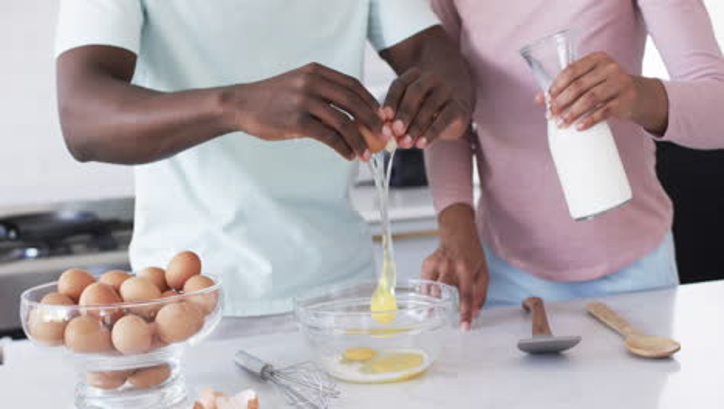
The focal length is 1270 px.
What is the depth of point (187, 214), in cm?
191.4
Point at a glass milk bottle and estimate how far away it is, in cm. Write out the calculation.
Position in the image: (576, 146)
Edges: (543, 39), (604, 211)
Span in pixels = √((604 - 543)² + (211 - 39)²) = 182 px
Actual span ≈ 23.7 cm
Distance = focal length · actual span / span in pixels = 1270 · 23.7 / 182 = 165.4 cm
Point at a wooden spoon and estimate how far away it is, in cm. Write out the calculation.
Position in the image: (633, 335)
Edges: (587, 305), (670, 355)
Span in pixels = √((670 - 587)² + (355 - 305)²) = 97 px
Actual span ≈ 12.4 cm
Distance = focal length · actual span / span in pixels = 1270 · 12.4 / 97 = 162.4 cm
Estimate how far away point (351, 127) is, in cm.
159.5
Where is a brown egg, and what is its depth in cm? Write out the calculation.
Position in the image: (48, 319)
Edges: (42, 343), (58, 293)
Span in pixels = √((58 - 42)² + (343 - 293)²) = 52 px
Actual span ≈ 6.1 cm
Distance = focal length · actual span / span in pixels = 1270 · 6.1 / 52 = 149.0 cm
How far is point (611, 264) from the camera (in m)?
2.002
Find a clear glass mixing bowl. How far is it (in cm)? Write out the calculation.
Position in the image: (372, 338)
Edges: (305, 335), (455, 321)
Span in pixels = √((455 - 305)² + (335 - 321)²) = 151 px
Actual span ≈ 18.9 cm
Distance = focal length · actual span / span in pixels = 1270 · 18.9 / 151 = 159.0 cm
